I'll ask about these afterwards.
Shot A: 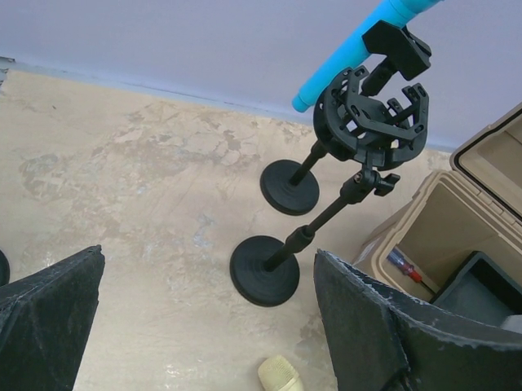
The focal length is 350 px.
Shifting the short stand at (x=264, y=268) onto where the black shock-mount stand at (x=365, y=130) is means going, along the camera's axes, 7 cm to the right, 17 cm up and 21 cm back.
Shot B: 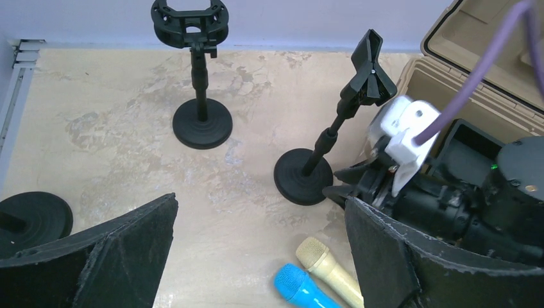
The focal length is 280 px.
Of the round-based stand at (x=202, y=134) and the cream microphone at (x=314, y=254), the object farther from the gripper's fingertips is the round-based stand.
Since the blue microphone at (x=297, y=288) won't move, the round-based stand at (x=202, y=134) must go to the right in the image to meet it.
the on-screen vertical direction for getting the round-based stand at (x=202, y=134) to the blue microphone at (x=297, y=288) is down
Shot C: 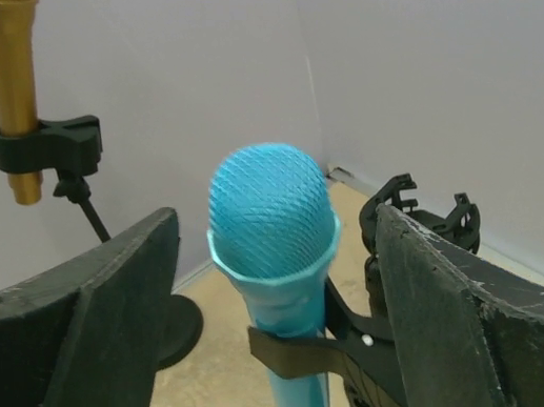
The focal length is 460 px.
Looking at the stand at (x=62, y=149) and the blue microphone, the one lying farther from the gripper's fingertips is the stand.
